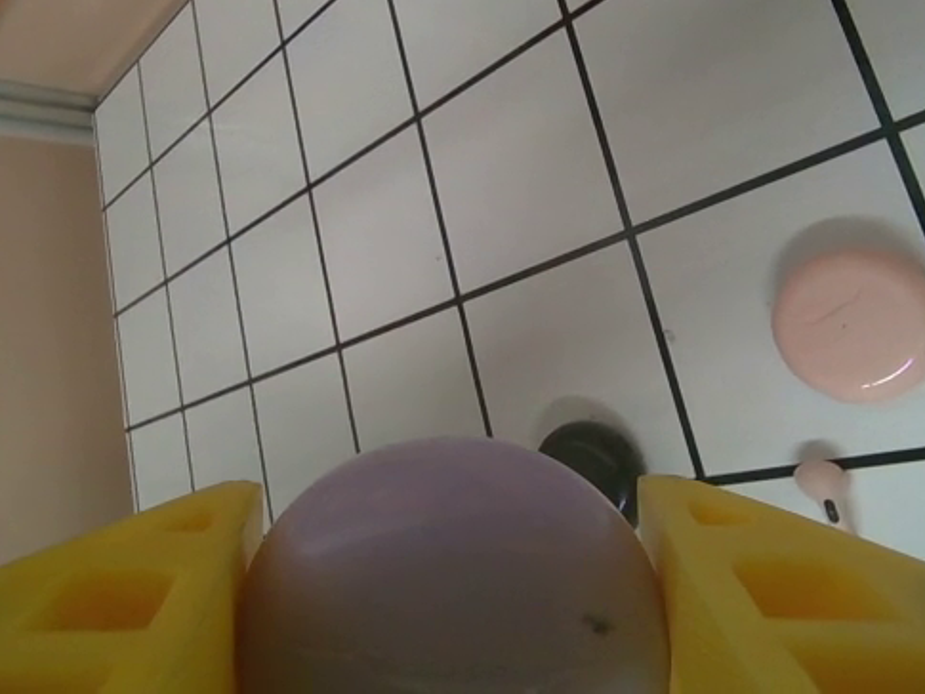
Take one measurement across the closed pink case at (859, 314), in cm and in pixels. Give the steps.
Physical size ≈ 5.0 cm
Endpoints: (856, 243), (864, 402)
Size in pixels = √((864 − 856)² + (402 − 243)²) = 159 px
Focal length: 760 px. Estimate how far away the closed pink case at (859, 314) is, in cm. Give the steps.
Depth = focal length × physical size ÷ size in pixels = 760 × 5.0 ÷ 159 = 23.9 cm
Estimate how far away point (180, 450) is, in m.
0.57
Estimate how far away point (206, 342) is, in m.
0.55
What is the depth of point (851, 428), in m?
0.25
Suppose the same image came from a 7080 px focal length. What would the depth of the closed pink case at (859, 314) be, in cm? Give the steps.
Depth = focal length × physical size ÷ size in pixels = 7080 × 5.0 ÷ 159 = 222.6 cm
